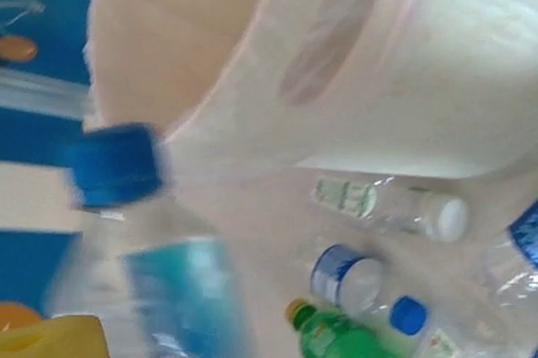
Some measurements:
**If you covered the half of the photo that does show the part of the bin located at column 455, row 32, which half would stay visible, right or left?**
Left

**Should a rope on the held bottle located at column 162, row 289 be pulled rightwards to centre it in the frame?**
Yes

